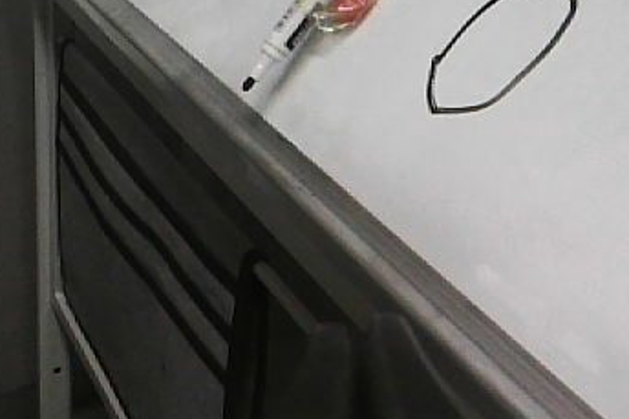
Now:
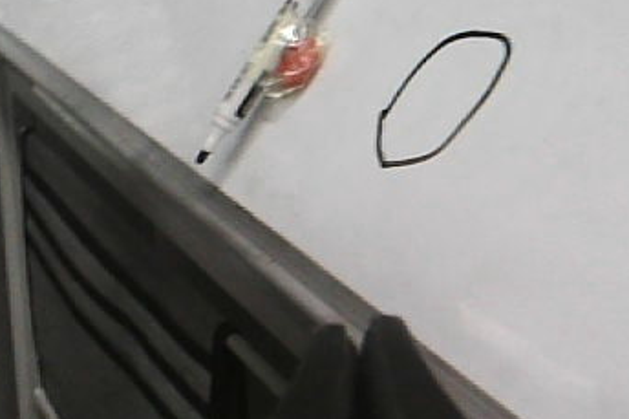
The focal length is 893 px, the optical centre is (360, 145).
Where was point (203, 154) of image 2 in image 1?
[250, 81]
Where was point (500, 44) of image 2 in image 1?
[564, 0]
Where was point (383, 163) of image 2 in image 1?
[433, 109]
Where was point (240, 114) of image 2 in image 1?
[289, 45]
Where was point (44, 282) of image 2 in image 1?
[73, 190]
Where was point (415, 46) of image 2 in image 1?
out of view
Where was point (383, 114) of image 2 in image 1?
[436, 59]
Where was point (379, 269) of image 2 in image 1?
[420, 215]
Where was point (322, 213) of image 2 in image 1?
[366, 153]
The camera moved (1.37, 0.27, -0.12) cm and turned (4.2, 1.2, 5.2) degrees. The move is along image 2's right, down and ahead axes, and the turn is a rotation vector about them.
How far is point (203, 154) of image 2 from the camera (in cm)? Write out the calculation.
In image 1: (250, 81)
Lens distortion: small
Corrected for the turn = (250, 81) rotated by (-4.2, -1.2, -5.2) degrees = (229, 157)
Shift in x = 229 - 203 = 26 px
Pixels from centre = 229 - 360 = -131 px
Depth = (focal length * move right - pixels from centre * move ahead) / shift = (893 * 1.37 - (-131) * (-0.12)) / 26 = (1223.41 - 15.72) / 26 = 1207.69 / 26 = 46.4 cm
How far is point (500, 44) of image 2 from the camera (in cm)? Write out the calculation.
In image 1: (564, 0)
Lens distortion: small
Corrected for the turn = (564, 0) rotated by (-4.2, -1.2, -5.2) degrees = (532, 50)
Shift in x = 532 - 500 = 32 px
Pixels from centre = 532 - 360 = 172 px
Depth = (focal length * move right - pixels from centre * move ahead) / shift = (893 * 1.37 - 172 * (-0.12)) / 32 = (1223.41 - (-20.64)) / 32 = 1244.05 / 32 = 38.9 cm
